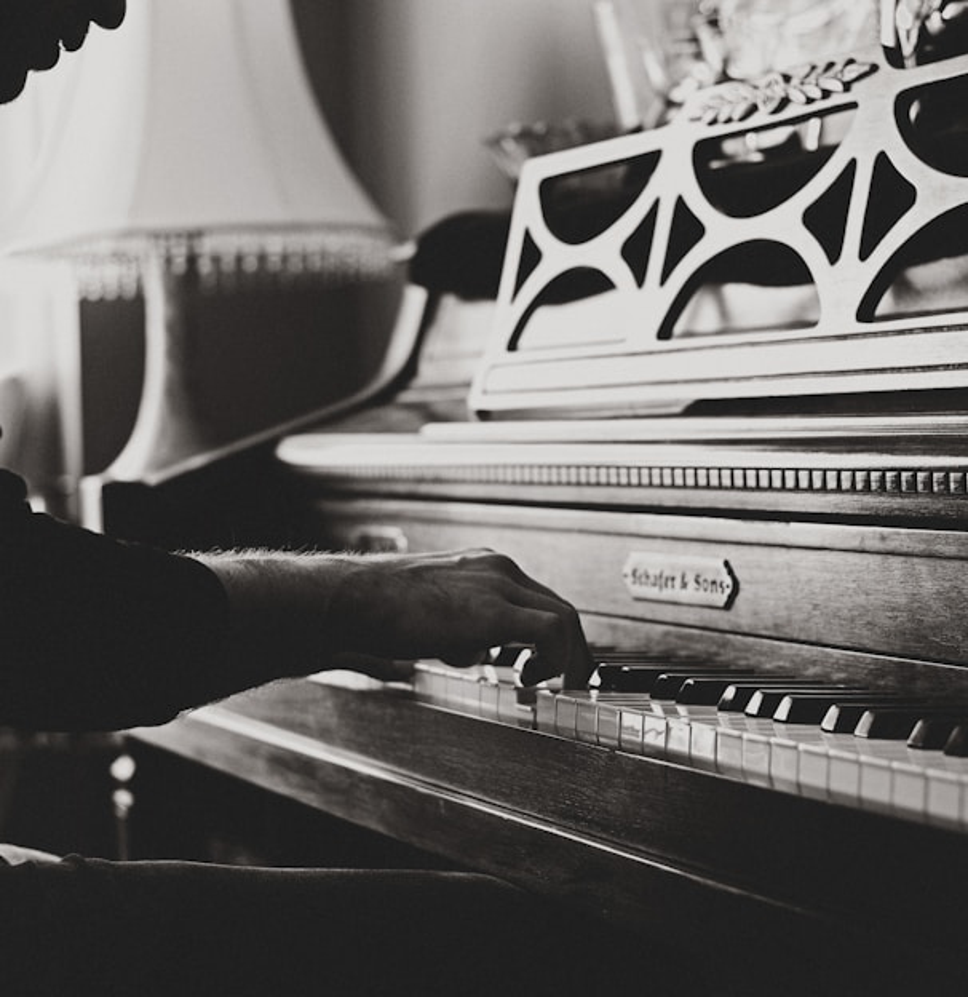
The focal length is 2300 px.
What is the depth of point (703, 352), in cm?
147.3
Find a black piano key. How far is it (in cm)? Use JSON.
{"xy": [826, 700], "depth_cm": 122.3}
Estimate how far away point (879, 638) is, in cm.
131.9
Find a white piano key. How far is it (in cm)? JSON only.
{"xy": [705, 743], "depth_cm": 119.1}
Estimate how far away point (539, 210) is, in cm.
167.8
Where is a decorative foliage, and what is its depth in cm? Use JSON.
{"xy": [775, 91], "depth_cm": 146.6}
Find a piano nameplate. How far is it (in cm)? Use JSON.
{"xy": [681, 579], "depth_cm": 144.8}
